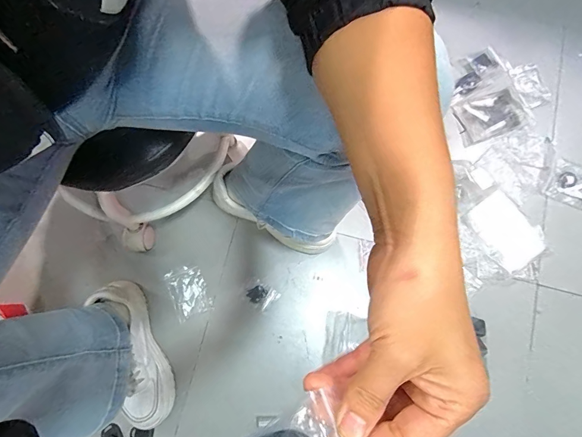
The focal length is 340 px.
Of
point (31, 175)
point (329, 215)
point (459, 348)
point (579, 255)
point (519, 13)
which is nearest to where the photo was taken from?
point (459, 348)

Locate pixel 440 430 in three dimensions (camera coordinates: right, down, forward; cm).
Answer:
(6.9, 9.8, 15.6)

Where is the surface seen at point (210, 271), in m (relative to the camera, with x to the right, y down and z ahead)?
(-0.155, 0.102, 0.641)

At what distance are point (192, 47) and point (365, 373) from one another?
1.013ft

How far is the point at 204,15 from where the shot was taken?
0.313 metres

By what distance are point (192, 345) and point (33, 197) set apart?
37.4 centimetres

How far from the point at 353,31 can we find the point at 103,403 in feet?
1.634

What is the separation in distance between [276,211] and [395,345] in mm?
372

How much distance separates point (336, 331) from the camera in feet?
2.053

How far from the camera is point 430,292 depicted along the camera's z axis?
161mm

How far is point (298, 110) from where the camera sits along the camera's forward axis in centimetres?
28.7

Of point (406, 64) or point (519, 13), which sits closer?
point (406, 64)

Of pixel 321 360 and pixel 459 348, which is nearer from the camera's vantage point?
pixel 459 348

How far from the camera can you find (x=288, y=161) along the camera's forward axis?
1.221ft

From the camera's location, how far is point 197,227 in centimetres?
66.0

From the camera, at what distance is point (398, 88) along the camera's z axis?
7.55 inches

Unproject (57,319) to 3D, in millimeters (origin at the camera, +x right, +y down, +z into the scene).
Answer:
(-285, 123, 398)

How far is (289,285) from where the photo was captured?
2.135 ft

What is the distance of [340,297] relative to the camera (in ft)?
2.133

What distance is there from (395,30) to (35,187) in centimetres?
36.5

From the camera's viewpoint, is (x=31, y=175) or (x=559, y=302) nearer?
(x=31, y=175)

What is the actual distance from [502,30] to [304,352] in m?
1.039

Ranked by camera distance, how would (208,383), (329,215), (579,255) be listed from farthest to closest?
(579,255) → (208,383) → (329,215)
